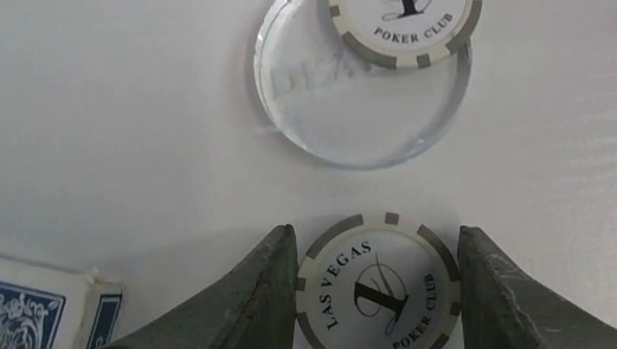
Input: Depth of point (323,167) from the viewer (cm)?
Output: Maybe 16.1 centimeters.
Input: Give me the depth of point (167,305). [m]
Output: Looks like 0.161 meters.
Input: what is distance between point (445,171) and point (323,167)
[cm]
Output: The distance is about 3.3 centimeters.
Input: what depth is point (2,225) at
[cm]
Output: Close to 17.4 centimeters.
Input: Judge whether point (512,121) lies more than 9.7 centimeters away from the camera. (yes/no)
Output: yes
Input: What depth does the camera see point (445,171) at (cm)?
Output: I'd say 15.5 centimeters.
